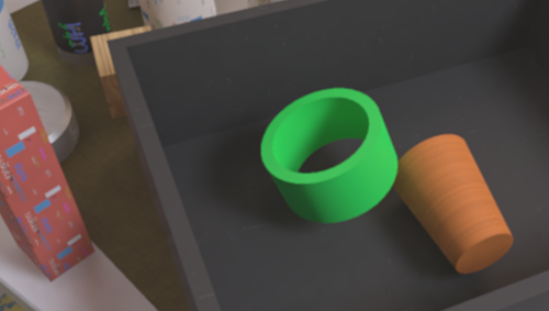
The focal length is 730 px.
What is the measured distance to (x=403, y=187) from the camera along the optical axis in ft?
1.836

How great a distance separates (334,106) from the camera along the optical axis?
0.574 metres

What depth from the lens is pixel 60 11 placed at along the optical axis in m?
0.665

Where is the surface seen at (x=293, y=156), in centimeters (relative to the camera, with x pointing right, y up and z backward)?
(1.6, -0.1, -58.9)

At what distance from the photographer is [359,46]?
63.5cm

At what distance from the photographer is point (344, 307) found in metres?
0.540

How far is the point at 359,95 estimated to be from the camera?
0.556 metres

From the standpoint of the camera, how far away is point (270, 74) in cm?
62.3

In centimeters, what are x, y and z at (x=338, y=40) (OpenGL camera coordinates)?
(5.4, 9.7, -62.0)

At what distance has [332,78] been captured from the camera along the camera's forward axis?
0.653m

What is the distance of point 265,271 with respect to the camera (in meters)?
0.561
